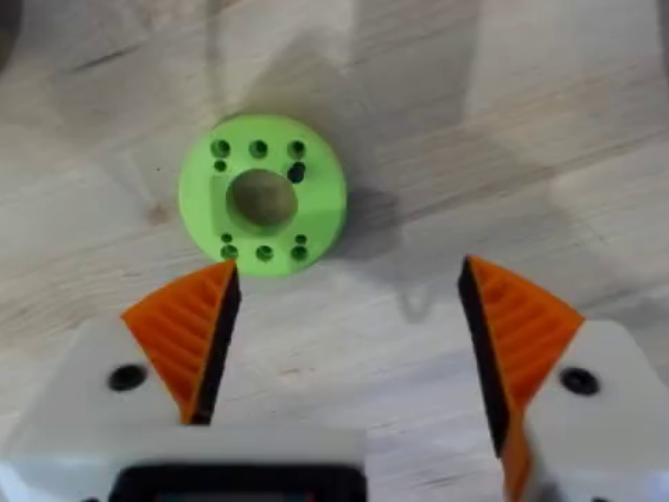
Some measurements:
From the viewpoint of this photo, the disc seen at x=262, y=195 is 28.2cm away.
Pixel x=2, y=434 lies at roughly 36.4cm from the camera.
Pixel x=304, y=338 and the disc seen at x=262, y=195 are 9.7cm apart.
Along the camera's viewing axis, pixel x=113, y=71 is 26.1cm out.
